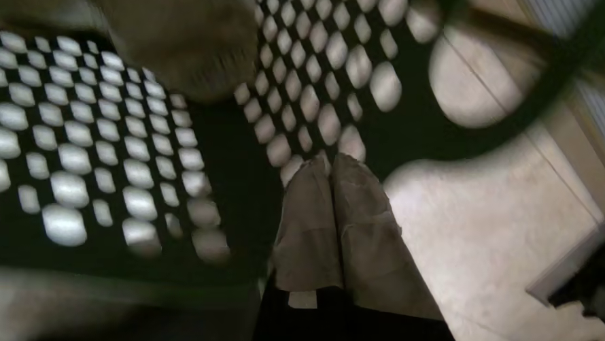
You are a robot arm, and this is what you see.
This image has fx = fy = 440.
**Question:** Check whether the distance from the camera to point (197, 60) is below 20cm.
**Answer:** Nope

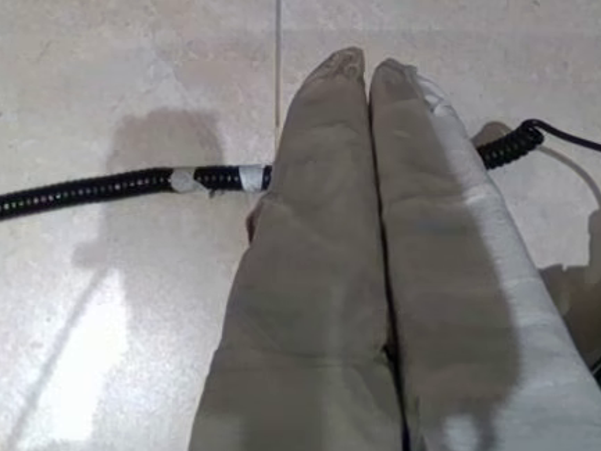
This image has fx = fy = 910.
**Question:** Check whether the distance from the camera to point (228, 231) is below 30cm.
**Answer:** Nope

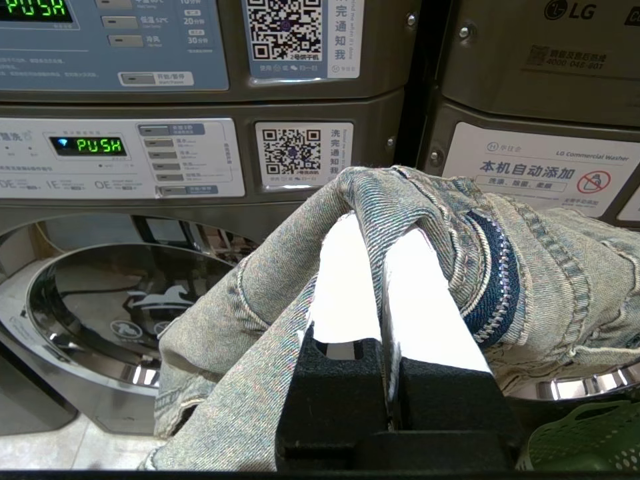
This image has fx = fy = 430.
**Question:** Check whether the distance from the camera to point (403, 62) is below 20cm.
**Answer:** Nope

